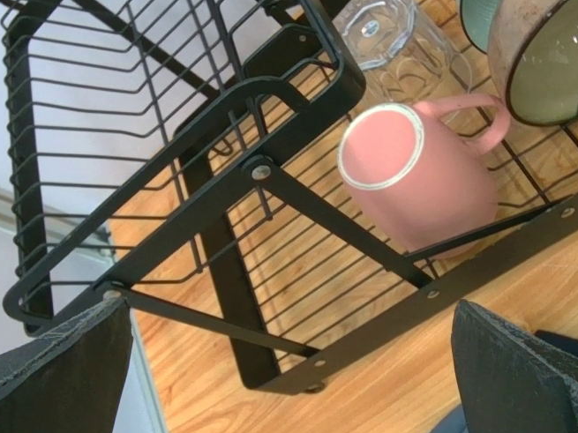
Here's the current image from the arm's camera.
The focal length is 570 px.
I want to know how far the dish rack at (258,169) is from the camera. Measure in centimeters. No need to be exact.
23
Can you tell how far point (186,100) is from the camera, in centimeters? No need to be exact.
60
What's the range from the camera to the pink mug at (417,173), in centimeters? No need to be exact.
33
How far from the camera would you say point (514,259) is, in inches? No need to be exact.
15
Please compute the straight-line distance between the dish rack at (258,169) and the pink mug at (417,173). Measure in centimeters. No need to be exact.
13
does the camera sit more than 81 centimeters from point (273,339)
No.
